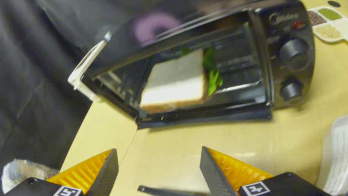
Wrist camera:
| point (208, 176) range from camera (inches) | 5 |
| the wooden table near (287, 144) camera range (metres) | 0.21 |
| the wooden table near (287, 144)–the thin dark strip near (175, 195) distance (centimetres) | 21 |
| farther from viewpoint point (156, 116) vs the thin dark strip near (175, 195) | point (156, 116) |
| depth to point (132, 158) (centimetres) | 35 |
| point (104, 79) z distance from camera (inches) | 10 |
